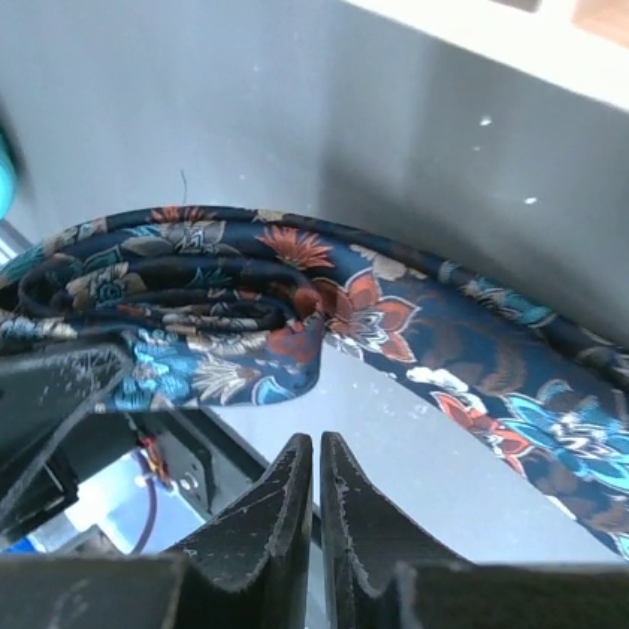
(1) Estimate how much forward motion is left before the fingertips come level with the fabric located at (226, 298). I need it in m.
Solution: 0.042
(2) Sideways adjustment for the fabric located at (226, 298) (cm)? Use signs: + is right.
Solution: -2.6
